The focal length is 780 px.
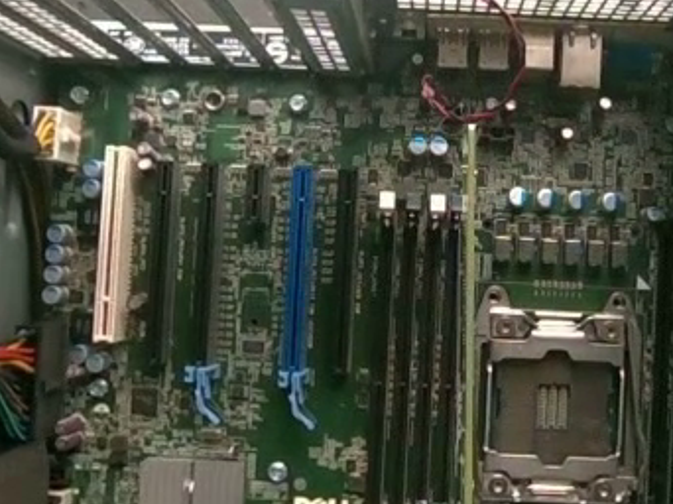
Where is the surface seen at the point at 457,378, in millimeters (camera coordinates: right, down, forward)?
(54, 56, 341)

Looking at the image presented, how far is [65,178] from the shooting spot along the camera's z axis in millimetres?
367

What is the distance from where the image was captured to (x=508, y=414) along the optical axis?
33.8cm

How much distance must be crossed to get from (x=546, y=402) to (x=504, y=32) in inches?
6.41

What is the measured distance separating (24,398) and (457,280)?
191 millimetres

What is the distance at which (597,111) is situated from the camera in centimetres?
33.8

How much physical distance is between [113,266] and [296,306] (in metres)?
0.081

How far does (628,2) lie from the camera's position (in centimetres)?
28.3

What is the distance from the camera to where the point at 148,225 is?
0.361 metres

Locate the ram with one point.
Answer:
(471, 284)

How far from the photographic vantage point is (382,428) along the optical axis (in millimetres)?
345

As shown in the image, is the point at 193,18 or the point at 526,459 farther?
the point at 526,459

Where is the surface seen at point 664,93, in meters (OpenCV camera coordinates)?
(0.149, -0.072, 0.335)

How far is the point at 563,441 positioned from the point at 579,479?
0.057 ft

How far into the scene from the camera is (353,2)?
26.0 centimetres

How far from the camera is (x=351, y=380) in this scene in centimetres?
35.0

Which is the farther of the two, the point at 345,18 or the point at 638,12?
the point at 638,12

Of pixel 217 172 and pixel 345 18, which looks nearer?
pixel 345 18
